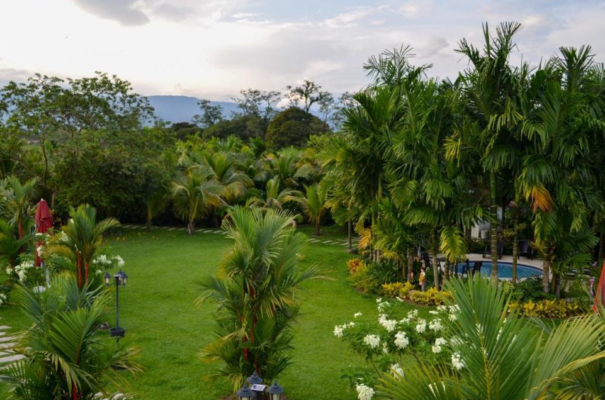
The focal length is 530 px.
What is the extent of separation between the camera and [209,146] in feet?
82.3

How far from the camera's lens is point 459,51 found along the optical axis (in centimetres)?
980

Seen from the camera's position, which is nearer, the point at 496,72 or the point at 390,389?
the point at 390,389

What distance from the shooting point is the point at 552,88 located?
9004 mm

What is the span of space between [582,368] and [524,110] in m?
6.94

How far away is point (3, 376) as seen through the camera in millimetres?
4456

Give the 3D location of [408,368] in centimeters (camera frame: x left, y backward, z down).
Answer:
(-52, -260, 83)

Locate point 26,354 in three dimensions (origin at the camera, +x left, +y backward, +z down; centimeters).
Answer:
(232, -453, 130)

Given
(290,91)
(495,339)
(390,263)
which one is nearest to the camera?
(495,339)

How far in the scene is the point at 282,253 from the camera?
20.6 feet

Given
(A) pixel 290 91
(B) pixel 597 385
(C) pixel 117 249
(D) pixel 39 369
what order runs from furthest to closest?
(A) pixel 290 91
(C) pixel 117 249
(D) pixel 39 369
(B) pixel 597 385

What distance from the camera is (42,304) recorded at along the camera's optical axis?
4687 millimetres

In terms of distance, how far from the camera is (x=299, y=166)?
2268 centimetres

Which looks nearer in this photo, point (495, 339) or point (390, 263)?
point (495, 339)

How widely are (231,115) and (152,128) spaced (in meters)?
30.0

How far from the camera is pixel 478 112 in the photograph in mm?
10111

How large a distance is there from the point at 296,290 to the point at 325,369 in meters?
1.98

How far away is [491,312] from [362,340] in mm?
3239

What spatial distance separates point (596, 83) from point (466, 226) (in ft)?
12.0

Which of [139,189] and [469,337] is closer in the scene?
[469,337]

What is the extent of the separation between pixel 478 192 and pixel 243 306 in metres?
6.42

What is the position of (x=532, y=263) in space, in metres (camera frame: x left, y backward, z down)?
(-6.61, -14.94, 1.83)

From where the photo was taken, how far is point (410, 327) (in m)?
5.51
